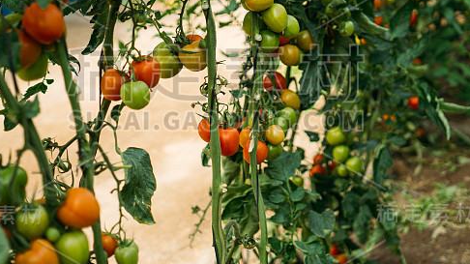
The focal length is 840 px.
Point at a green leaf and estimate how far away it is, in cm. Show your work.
Pixel: (138, 185)
Edge pixels: (135, 148), (141, 222)
Span in the image = √((141 - 135)² + (222 - 148)²) = 74 px
Actual span ≈ 12.3 cm
Distance = focal length × actual span / span in the image = 840 × 12.3 / 74 = 139.6 cm
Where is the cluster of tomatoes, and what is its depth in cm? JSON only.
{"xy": [48, 245], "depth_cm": 112.6}
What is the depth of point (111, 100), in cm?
146.8
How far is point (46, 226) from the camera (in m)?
1.145
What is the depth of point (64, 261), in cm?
114.4
